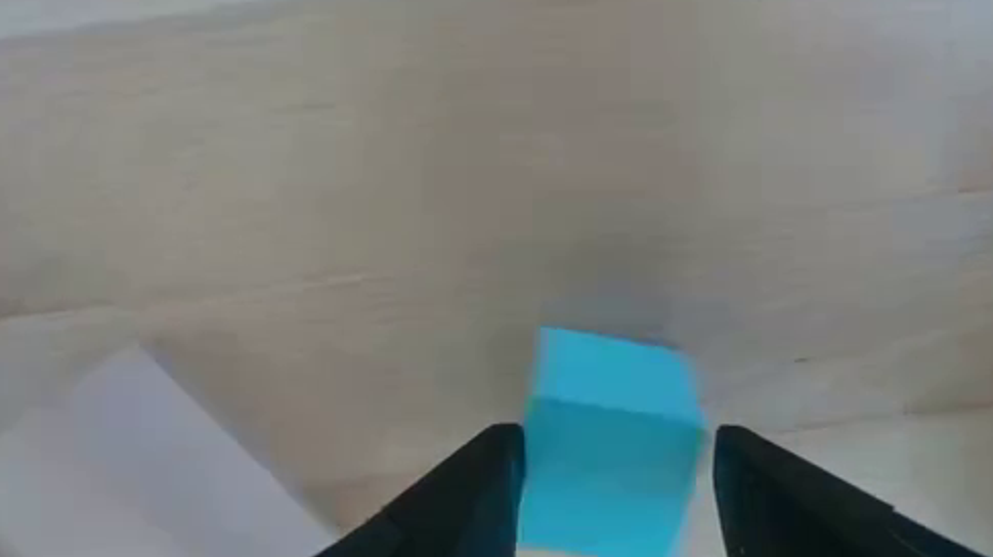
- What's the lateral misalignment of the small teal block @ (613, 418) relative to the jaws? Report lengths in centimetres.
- Close to 0.3cm to the left.
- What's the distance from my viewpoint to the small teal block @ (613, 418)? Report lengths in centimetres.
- 10.0cm or so.
